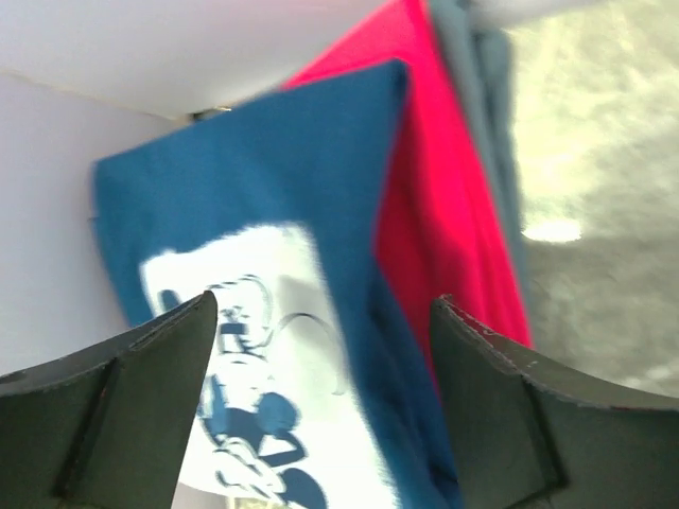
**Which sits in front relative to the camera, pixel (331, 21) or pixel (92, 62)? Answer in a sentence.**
Pixel (331, 21) is closest.

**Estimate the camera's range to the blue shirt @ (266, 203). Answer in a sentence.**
It's about 7.1 in away.

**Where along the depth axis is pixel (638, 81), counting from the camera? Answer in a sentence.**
Its depth is about 6.9 in.

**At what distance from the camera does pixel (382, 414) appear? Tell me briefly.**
6.2 in, roughly.

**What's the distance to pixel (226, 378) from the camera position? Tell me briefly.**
8.2 in, roughly.

